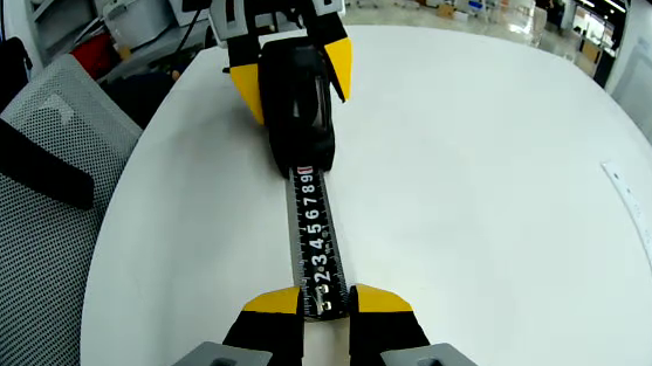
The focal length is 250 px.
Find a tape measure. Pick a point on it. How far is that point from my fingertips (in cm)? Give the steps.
Where the fingertips would meet: at (336, 278), depth ≈ 12.5 cm
Tape measure: at (318, 264), depth ≈ 12.7 cm
Forward = object depth − fingertip depth = 12.7 − 12.5 = 0.2 cm
Right of the fingertips ≈ -1.0 cm
Down from the fingertips ≈ -0.8 cm
Straight-line distance = √(forward² + right² + down²) = √(0.2² + (-1.0)² + (-0.8)²) = 1.3 cm
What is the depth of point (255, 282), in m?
0.131
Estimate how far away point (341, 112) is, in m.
0.236
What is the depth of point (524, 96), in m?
0.270
